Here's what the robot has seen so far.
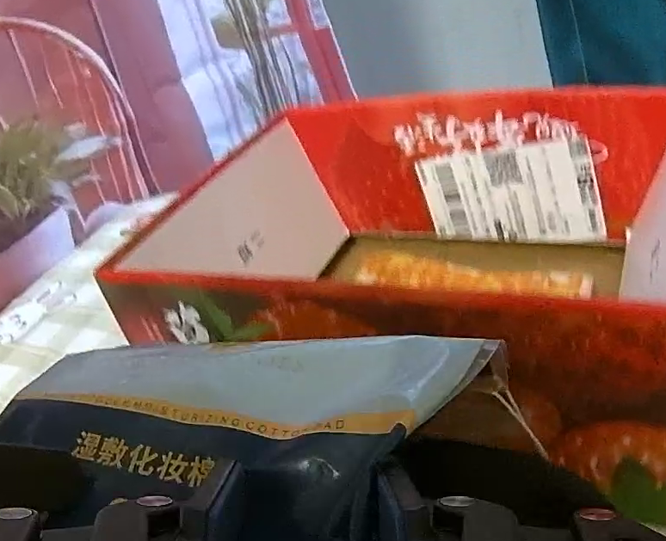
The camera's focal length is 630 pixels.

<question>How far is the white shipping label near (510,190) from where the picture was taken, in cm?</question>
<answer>44.2 centimeters.</answer>
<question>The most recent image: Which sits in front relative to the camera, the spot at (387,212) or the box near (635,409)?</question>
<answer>The box near (635,409).</answer>
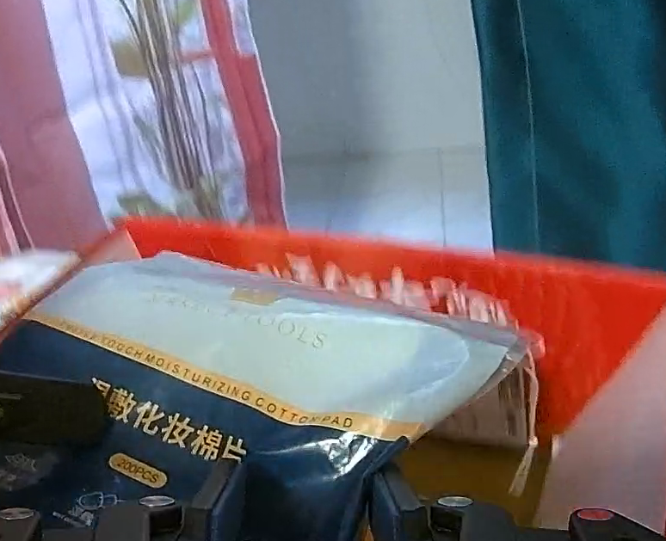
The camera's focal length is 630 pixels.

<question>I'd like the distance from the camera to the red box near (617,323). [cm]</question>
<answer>26.7 centimeters.</answer>
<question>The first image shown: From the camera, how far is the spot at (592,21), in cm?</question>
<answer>48.5 centimeters.</answer>
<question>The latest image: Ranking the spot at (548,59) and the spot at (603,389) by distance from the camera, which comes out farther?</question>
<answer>The spot at (548,59).</answer>
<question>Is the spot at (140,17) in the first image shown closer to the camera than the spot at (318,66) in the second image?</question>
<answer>Yes.</answer>
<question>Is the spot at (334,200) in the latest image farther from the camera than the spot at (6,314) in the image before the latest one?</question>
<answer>Yes.</answer>
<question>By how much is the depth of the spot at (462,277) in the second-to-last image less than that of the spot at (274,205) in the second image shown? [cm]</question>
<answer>70.7 centimeters.</answer>
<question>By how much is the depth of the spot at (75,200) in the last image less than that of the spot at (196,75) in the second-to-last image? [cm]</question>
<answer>13.1 centimeters.</answer>
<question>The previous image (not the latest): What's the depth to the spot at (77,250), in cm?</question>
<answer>71.5 centimeters.</answer>
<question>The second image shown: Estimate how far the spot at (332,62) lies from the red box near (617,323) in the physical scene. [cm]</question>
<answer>184.9 centimeters.</answer>
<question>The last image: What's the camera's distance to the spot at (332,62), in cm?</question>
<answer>198.0 centimeters.</answer>
